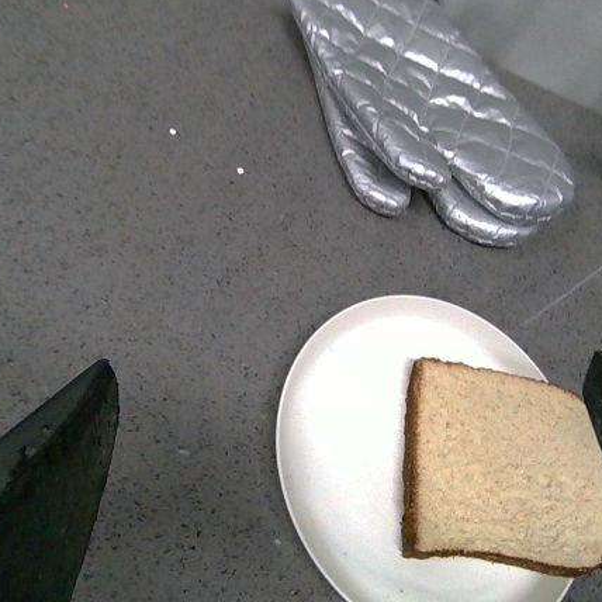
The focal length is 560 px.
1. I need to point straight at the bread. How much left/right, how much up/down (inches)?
Right 4.3 in, then down 7.4 in.
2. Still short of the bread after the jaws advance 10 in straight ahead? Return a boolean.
False
